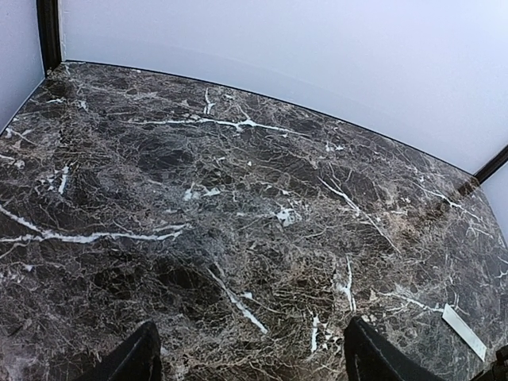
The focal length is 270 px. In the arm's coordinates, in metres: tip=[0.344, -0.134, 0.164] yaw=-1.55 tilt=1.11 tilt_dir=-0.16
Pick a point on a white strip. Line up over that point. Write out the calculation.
White strip: at (450, 317)
Where the gripper would land: (195, 355)
Offset right in the picture ≈ 0.374 m
Offset up in the picture ≈ 0.018 m
Picture right, in the arm's axes = (cos(yaw), sin(yaw)) = (cos(-1.55), sin(-1.55)) = (0.021, -1.000)
Picture up, in the arm's axes = (-sin(yaw), cos(yaw)) = (1.000, 0.021)
Move = offset right × picture right + offset up × picture up = 0.374 × (0.021, -1.000) + 0.018 × (1.000, 0.021) = (0.026, -0.374) m
Goal = tip + move = (0.344, -0.134) + (0.026, -0.374) = (0.370, -0.508) m
Length of the move = √(0.026² + (-0.374)²) = 0.375 m
Lined up already (within 0.02 m)? 0.375 ≥ 0.02, so no
